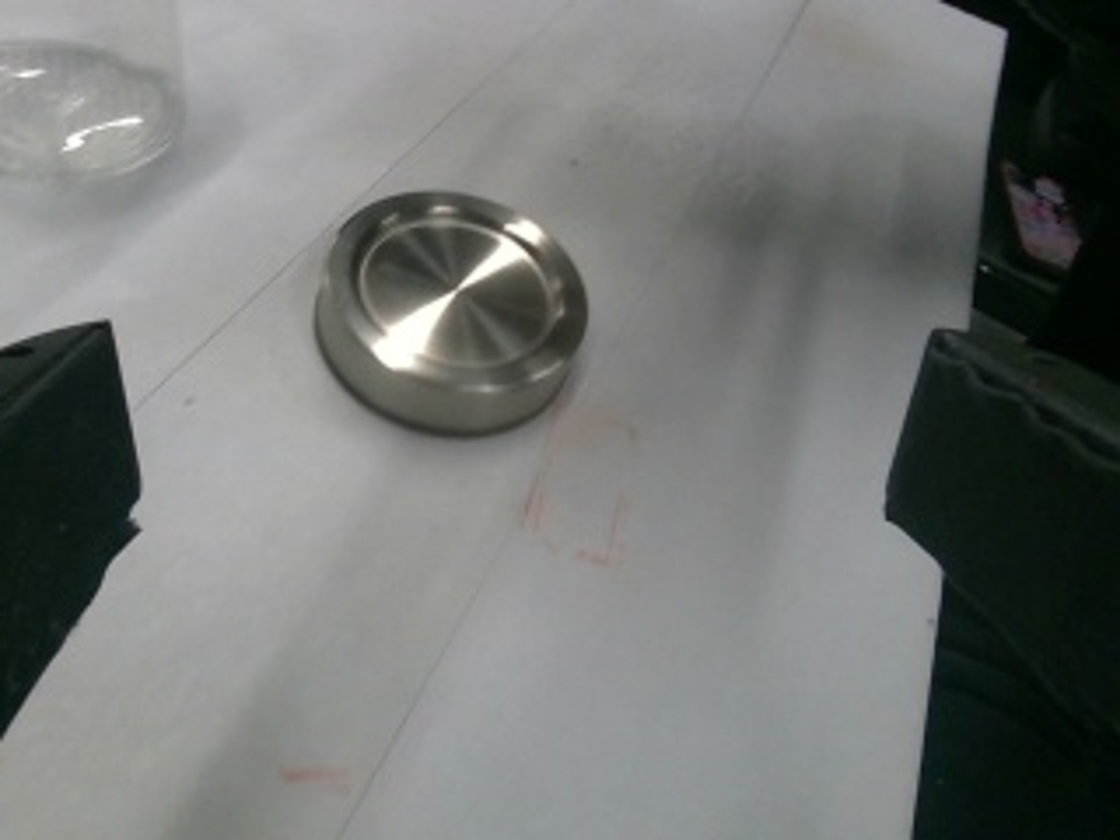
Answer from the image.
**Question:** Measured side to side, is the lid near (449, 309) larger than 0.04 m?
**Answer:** Yes.

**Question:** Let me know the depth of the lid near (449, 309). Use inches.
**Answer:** 8 in.

